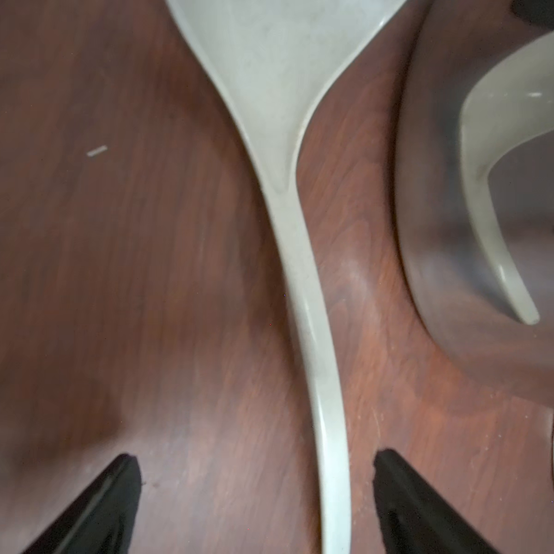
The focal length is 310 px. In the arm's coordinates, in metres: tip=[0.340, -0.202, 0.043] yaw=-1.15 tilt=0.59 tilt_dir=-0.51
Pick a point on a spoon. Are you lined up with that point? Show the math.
Spoon: at (273, 51)
Going straight down, the gripper lands at: (225, 416)
Gap right in the image ~ 0.019 m
Gap up in the image ~ 0.124 m
Image right, in the arm's axes = (cos(yaw), sin(yaw)) = (cos(-1.15), sin(-1.15)) = (0.408, -0.913)
Image up, in the arm's axes = (-sin(yaw), cos(yaw)) = (0.913, 0.408)
Move = gap right * image right + gap up * image up = 0.019 * (0.408, -0.913) + 0.124 * (0.913, 0.408) = (0.121, 0.033) m
Target = tip + move = (0.340, -0.202) + (0.121, 0.033) = (0.461, -0.169) m
Length of the move = sqrt(0.121**2 + 0.033**2) = 0.125 m
Lined up (within 0.02 m)? 0.125 >= 0.02, so no
